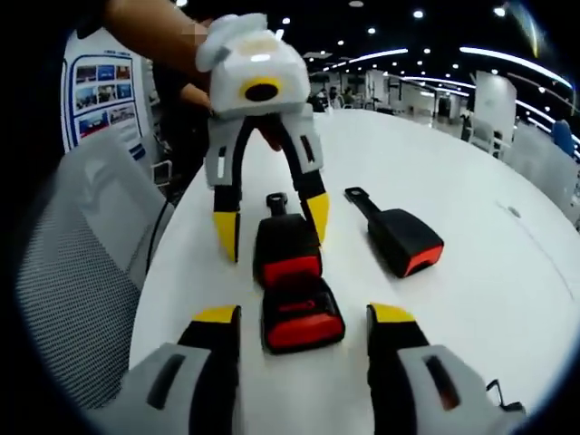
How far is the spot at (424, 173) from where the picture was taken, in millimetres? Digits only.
311

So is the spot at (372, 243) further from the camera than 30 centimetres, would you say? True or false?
False.

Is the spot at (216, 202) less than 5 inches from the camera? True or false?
False.

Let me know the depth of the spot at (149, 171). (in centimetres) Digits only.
139.2

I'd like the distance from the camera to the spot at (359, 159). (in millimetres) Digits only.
375

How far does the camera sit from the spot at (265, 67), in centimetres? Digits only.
8.8

